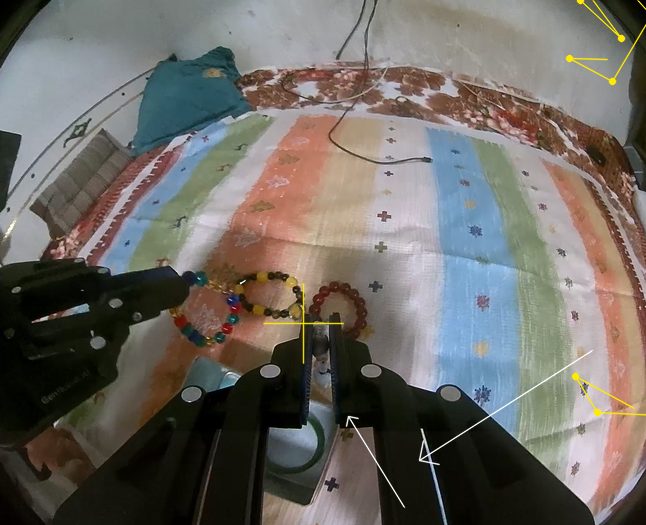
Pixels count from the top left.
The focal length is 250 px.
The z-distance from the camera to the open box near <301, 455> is 0.192 m.
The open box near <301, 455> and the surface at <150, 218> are 0.475 m apart.
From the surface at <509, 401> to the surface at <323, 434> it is 0.207 m.
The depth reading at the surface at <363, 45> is 0.640 m.
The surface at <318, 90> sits 0.654 m from the camera.
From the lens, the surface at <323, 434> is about 0.200 m away.
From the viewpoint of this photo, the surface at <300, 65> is 0.757 m away.
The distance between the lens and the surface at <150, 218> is 0.413 m.
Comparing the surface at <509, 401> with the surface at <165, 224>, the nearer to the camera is the surface at <509, 401>.
